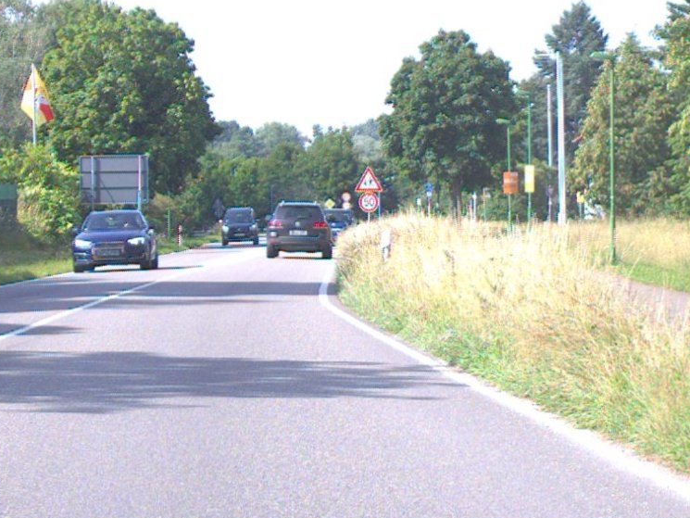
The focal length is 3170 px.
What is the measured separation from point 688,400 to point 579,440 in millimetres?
1357

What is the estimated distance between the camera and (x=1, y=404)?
2247 cm

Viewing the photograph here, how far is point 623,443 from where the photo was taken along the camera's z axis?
20.0m

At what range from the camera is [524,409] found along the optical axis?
75.8ft

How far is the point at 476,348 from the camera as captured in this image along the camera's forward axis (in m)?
29.2

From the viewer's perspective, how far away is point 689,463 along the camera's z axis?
18.5 meters

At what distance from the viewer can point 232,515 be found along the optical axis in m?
15.1

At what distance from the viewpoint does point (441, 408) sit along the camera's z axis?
76.2 feet

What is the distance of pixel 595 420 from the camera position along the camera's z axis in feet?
71.4

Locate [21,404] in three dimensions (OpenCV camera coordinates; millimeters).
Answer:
(-2282, 1018, 22367)

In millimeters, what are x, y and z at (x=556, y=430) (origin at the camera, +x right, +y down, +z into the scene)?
(1389, 1122, 20935)

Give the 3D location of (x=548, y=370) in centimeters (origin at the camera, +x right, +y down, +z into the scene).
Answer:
(160, 87, 2495)

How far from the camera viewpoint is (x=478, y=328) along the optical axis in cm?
3137

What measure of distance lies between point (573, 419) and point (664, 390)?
2.21 metres
